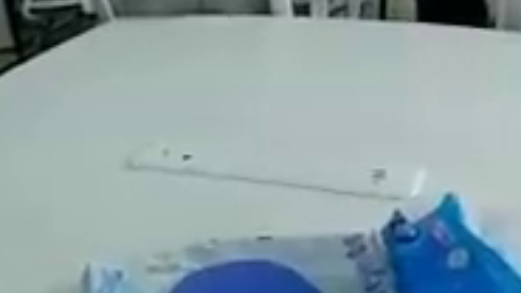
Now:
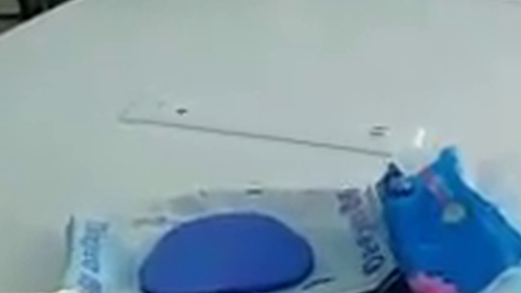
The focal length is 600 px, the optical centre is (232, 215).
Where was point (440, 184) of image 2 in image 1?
[444, 230]
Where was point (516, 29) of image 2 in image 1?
[509, 65]
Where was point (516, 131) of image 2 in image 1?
[513, 170]
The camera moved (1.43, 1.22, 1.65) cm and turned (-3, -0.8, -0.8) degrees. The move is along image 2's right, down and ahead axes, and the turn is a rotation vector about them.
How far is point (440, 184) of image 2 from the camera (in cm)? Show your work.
Same point in image 1: (444, 230)
Lens distortion: too large to triangulate
Depth by eye ≈ 37.3 cm
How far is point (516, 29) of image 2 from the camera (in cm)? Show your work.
Same point in image 1: (509, 65)
Lens distortion: too large to triangulate
Depth by eye ≈ 78.3 cm
